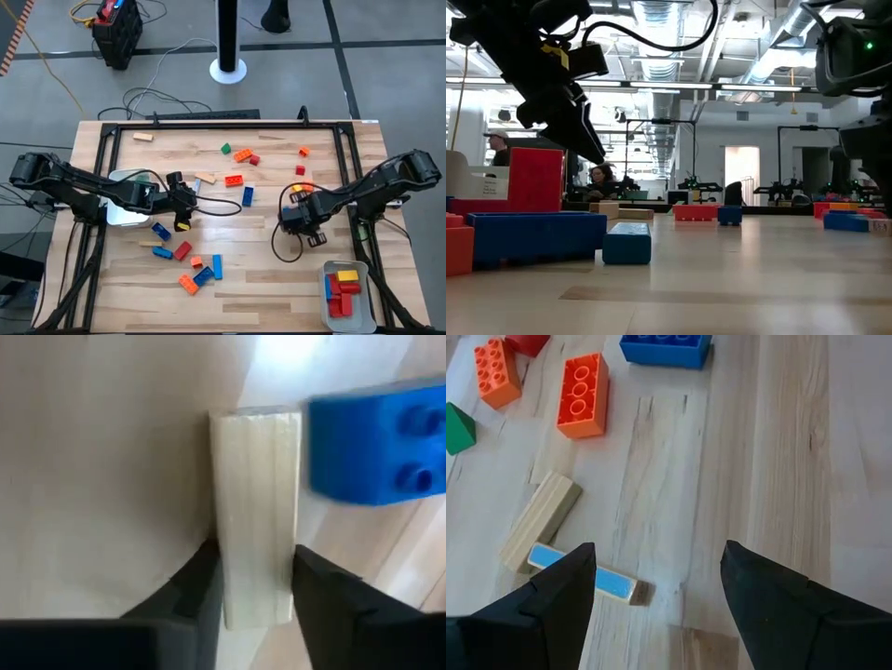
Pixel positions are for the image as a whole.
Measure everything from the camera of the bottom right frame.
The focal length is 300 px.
so is the blue-topped block seen at 608,582 left of the tool tip or what
True or false?

true

how much do we shift the wrist sideways to center the fingers on the tan wood bar seen at 538,521

From here, 2.9 inches left.

how far forward must the claw go to be level with the blue-topped block seen at 608,582

Around 2.0 inches forward.

Please tell me the depth of the tan wood bar seen at 538,521 as seen from the camera.

Somewhere near 8.4 inches.

